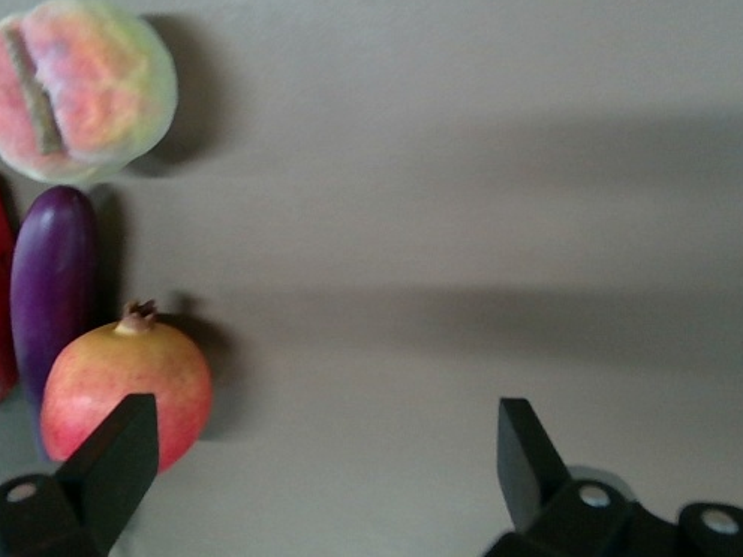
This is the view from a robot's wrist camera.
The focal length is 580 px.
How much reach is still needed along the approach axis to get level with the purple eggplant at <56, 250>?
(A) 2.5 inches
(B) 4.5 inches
B
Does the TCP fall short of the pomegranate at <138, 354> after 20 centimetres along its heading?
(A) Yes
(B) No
B
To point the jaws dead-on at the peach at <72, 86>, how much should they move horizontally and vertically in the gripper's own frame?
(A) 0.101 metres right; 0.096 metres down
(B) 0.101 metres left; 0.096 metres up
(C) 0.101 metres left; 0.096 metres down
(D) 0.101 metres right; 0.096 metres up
B
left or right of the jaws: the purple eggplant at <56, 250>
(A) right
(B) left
B
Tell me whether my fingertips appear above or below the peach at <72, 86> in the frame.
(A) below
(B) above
A
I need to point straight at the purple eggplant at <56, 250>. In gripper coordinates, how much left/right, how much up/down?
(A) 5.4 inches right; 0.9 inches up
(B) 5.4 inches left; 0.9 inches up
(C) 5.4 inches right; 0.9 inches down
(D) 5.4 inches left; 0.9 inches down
B
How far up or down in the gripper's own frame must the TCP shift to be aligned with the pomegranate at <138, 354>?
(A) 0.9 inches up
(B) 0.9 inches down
B
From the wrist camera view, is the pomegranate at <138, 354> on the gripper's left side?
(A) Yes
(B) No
A
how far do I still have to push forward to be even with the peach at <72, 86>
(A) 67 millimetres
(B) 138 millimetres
A
